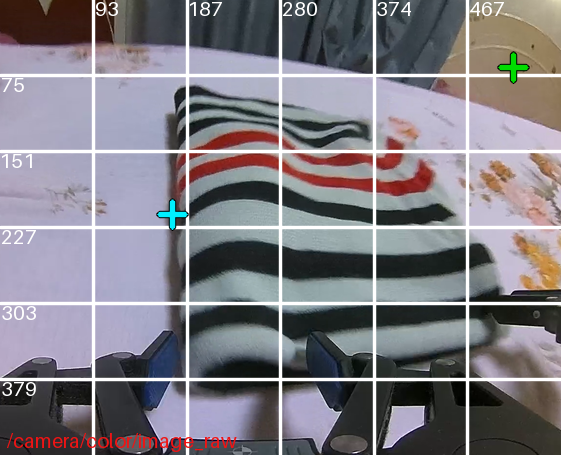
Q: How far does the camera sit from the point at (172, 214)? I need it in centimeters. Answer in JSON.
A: {"value_cm": 26.6}
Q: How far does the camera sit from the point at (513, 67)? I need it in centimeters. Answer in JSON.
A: {"value_cm": 160.8}
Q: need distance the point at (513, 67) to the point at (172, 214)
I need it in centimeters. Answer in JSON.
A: {"value_cm": 215.5}
